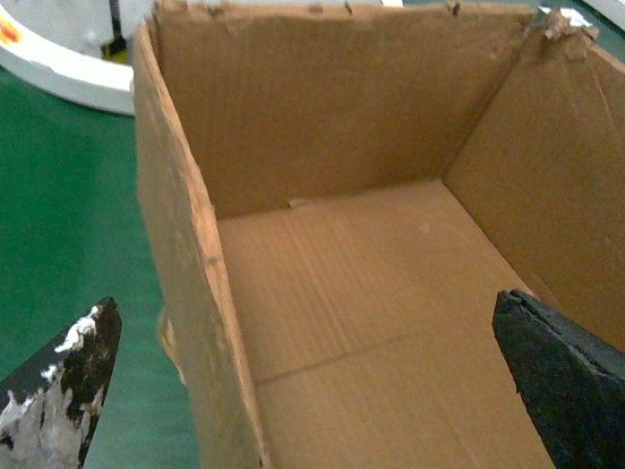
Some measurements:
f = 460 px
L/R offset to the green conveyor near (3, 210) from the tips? 23.9 cm left
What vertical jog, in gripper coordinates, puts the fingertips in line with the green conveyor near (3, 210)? 13.0 cm down
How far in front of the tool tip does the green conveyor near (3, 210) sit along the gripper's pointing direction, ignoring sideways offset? 26.2 cm
